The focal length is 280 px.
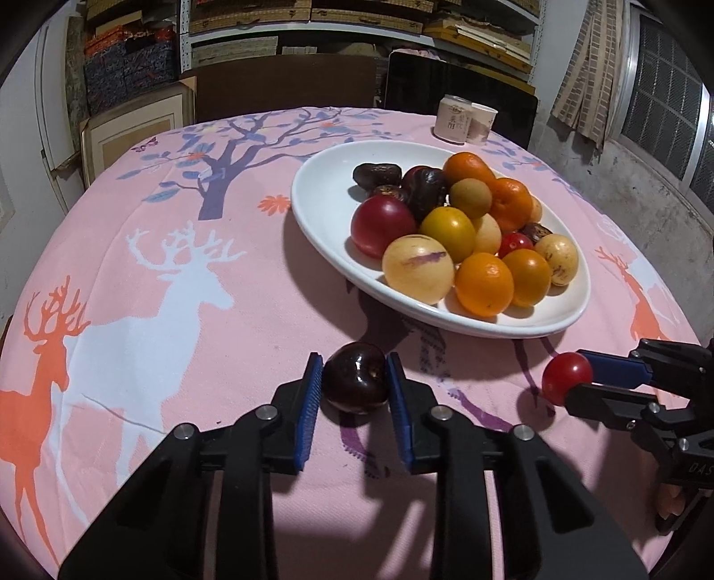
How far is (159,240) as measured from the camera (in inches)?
7.11

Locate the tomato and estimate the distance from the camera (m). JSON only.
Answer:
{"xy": [567, 378], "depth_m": 0.099}

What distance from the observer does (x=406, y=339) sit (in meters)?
0.150

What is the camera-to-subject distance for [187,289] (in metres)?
0.154

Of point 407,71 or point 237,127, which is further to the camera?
point 407,71

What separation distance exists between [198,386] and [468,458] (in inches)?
4.82

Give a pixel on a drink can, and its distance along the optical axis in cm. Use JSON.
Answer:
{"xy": [455, 118], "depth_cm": 39.6}

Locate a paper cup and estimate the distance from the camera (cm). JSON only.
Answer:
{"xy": [481, 123], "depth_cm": 41.7}

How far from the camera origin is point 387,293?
123 millimetres

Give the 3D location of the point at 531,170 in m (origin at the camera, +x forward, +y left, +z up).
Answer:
(0.399, -0.335, 0.232)

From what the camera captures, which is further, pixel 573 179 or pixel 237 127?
pixel 573 179

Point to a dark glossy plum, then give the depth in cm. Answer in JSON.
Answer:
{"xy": [355, 384], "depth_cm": 10.9}

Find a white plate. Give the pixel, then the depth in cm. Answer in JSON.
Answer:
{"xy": [321, 210], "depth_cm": 19.7}

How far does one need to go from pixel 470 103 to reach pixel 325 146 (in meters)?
0.295

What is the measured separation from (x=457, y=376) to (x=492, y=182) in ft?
0.465

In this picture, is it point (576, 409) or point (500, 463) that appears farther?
point (576, 409)

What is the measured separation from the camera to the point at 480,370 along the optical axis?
0.464ft

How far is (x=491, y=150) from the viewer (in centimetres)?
44.7

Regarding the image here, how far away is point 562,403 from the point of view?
3.94 inches

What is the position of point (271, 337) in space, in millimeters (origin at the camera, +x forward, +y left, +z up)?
(142, 44, -24)

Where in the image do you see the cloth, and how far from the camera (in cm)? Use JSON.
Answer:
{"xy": [156, 290], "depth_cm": 14.7}

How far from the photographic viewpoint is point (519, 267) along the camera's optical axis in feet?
0.474

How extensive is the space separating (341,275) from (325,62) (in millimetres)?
1251
